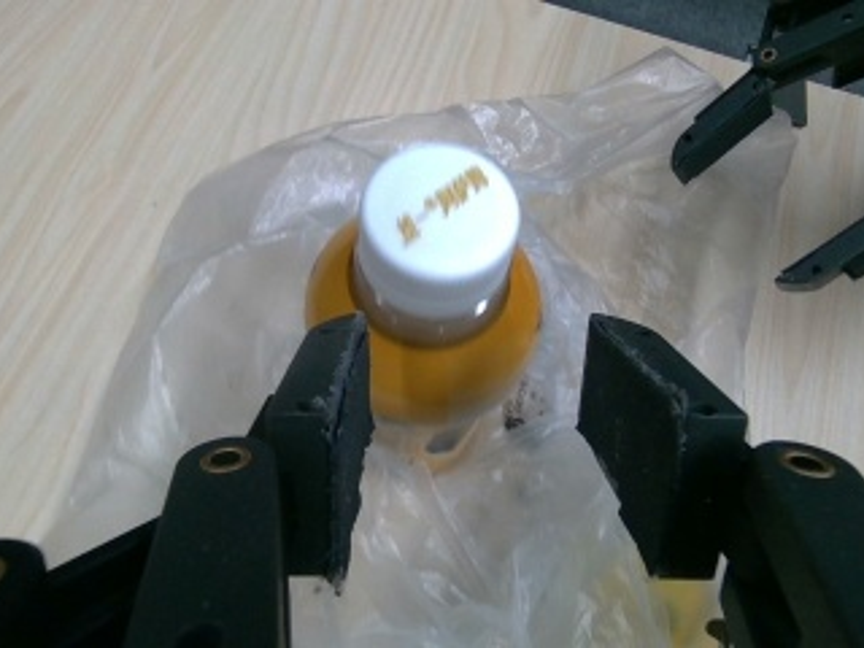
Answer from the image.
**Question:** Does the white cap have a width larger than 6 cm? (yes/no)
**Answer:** No

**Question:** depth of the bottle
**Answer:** Approx. 10.3 cm

